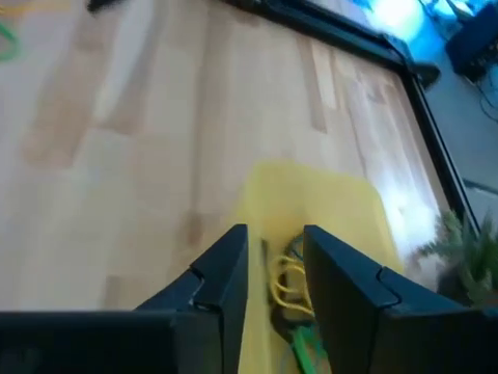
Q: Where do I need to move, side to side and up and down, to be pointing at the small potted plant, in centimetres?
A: 19.0 centimeters to the right, then 11.1 centimeters down.
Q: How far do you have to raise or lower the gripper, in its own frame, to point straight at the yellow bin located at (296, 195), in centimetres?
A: 6.2 centimeters down.
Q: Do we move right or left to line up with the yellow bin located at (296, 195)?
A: Right.
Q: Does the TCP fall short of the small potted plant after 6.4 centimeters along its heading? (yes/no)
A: Yes.
